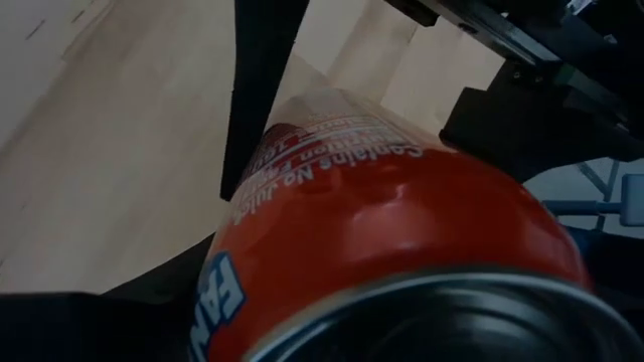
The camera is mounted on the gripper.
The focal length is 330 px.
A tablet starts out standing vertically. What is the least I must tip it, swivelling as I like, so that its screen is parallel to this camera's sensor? About 64 degrees.
